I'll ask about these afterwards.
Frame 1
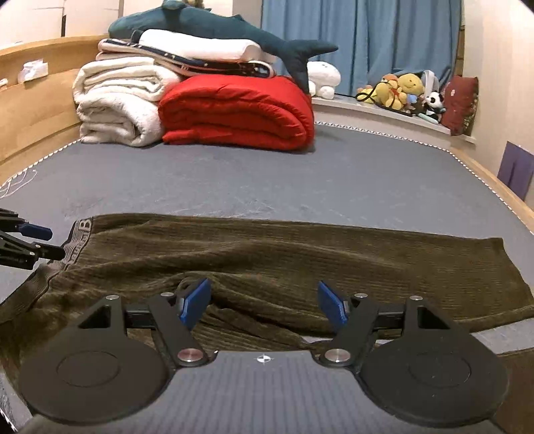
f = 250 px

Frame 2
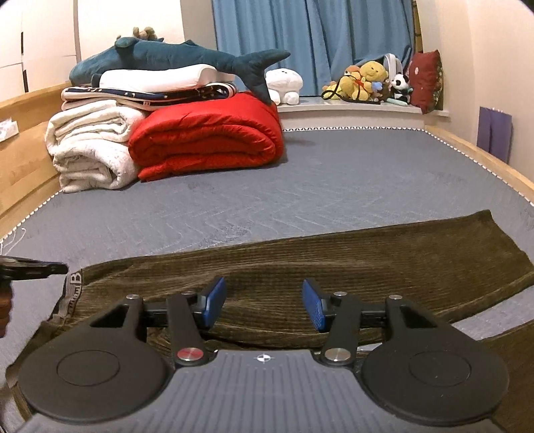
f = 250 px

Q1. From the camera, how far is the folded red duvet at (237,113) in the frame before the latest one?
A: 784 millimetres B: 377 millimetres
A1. A

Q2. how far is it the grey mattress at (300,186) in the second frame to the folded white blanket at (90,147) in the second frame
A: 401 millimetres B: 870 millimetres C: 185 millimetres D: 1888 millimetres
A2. B

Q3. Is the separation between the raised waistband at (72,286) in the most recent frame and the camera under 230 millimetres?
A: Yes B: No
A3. B

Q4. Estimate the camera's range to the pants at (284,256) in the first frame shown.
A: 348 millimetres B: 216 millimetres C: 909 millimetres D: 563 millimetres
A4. A

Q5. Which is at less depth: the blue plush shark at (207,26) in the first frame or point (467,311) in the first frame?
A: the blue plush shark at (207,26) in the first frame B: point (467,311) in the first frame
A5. B

